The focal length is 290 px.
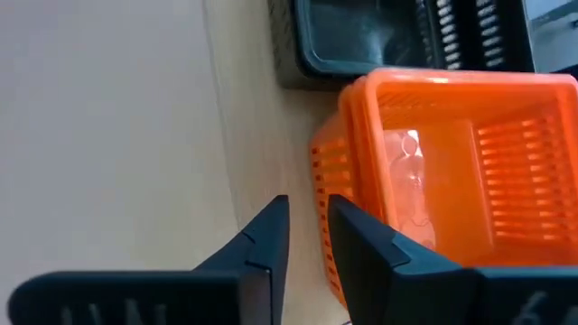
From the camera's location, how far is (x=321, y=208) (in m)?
0.33

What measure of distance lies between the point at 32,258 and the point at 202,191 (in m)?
0.14

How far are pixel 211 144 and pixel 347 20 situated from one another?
23.4cm

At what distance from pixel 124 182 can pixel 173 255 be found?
3.11 inches

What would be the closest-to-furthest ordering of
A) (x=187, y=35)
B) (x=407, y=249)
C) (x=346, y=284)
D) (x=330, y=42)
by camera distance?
1. (x=407, y=249)
2. (x=346, y=284)
3. (x=187, y=35)
4. (x=330, y=42)

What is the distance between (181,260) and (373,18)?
36.9cm

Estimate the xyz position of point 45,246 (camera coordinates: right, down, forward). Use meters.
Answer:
(-0.192, 0.066, 0.230)

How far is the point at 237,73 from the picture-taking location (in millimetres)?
310

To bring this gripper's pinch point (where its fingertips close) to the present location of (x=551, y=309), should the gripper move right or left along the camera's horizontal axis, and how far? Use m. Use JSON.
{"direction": "right", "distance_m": 0.022}

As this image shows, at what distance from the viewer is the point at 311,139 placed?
0.34m

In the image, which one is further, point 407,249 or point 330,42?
point 330,42

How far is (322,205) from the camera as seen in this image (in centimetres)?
32.6

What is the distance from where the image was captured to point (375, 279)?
0.07 metres

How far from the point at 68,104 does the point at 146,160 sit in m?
0.08

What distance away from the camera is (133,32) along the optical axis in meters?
0.27

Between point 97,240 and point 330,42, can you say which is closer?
point 97,240

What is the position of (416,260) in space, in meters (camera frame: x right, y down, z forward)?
(0.028, 0.021, 0.062)

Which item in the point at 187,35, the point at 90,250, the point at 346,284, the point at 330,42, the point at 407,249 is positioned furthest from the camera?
the point at 330,42

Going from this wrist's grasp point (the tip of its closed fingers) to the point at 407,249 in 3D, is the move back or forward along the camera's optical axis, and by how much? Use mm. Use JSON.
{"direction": "back", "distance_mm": 42}

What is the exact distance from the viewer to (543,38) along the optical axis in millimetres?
2105

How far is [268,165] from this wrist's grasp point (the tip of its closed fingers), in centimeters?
21.1

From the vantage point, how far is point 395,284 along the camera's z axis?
0.192ft

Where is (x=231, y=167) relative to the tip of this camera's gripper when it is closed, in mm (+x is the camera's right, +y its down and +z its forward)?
(-68, -14, 191)

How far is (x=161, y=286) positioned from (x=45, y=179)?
10.59 inches

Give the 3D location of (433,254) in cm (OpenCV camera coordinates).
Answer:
(3.3, 2.0, 6.6)

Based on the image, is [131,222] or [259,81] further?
[259,81]

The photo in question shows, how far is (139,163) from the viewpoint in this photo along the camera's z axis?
263mm
